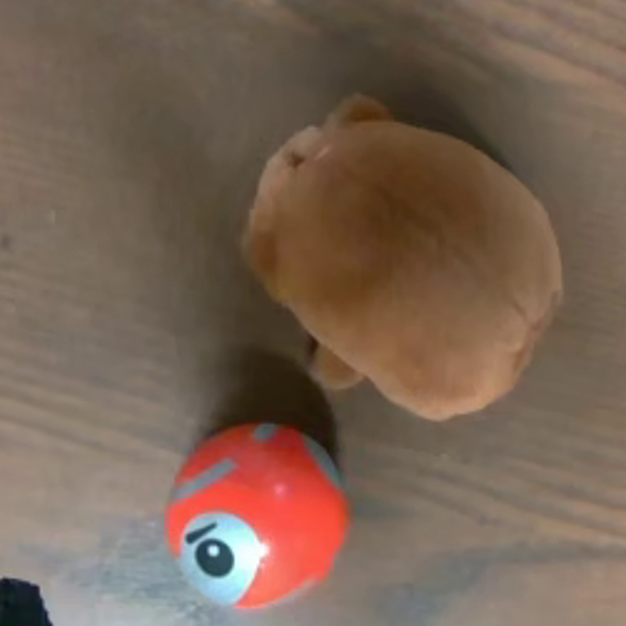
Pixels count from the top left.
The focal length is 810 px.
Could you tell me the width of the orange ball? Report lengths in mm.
56 mm
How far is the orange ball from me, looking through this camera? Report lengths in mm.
240 mm
